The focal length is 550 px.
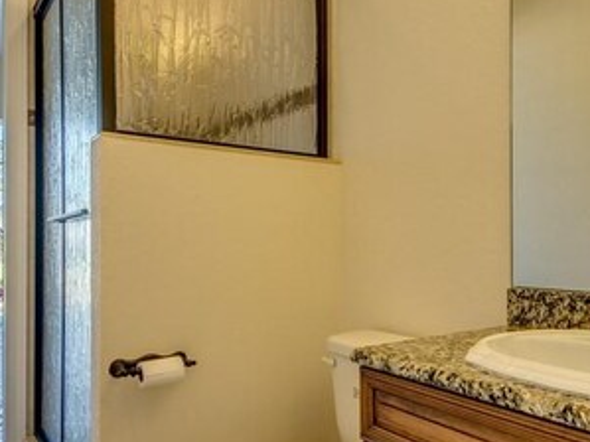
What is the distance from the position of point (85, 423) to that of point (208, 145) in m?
0.99

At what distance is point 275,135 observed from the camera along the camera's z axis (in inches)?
80.1

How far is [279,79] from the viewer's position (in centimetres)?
205

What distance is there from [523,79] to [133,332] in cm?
129

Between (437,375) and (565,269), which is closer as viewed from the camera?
(437,375)

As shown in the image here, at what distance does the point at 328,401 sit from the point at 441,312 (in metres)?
0.65

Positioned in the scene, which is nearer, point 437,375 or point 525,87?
point 437,375

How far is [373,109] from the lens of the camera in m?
1.89

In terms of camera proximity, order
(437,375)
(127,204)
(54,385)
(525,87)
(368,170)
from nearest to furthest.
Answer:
(437,375) < (525,87) < (127,204) < (368,170) < (54,385)

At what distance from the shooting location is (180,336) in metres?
1.72

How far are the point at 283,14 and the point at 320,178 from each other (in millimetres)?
628

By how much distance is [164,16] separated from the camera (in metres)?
1.81

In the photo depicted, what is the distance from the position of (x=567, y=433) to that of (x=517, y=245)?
2.36 ft

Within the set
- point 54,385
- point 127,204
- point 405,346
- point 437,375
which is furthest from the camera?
point 54,385

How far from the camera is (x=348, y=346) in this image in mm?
1668

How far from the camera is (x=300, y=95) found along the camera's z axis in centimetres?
209

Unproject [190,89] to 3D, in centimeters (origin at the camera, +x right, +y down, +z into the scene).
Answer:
(-33, -43, 186)

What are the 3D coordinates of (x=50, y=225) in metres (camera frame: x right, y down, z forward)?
(-1.05, 0.02, 2.53)

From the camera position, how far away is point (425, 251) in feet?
5.49

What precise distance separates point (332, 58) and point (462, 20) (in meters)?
0.65

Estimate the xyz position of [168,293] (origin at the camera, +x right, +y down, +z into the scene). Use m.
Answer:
(-0.37, 0.22, 1.70)

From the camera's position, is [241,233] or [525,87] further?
[241,233]

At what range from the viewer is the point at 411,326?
172 centimetres
